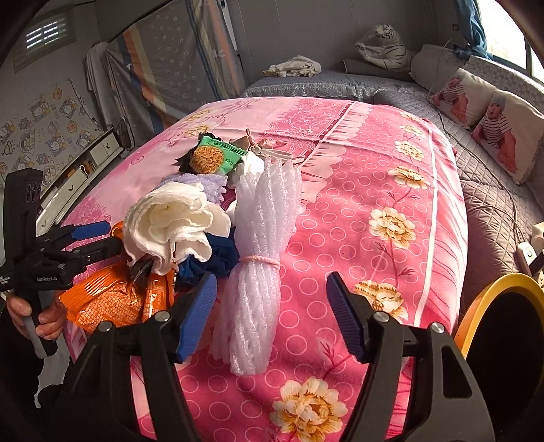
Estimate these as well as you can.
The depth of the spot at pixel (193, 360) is 5 inches.
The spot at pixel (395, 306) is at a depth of 5 inches.
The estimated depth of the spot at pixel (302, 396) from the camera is 4 inches.
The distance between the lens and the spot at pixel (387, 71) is 54 inches.
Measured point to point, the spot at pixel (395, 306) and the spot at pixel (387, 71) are 85 inches apart.
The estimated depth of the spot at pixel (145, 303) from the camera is 5 inches.
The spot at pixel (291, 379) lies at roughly 4 inches from the camera.
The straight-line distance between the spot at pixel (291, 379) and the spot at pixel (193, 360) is 3 inches.
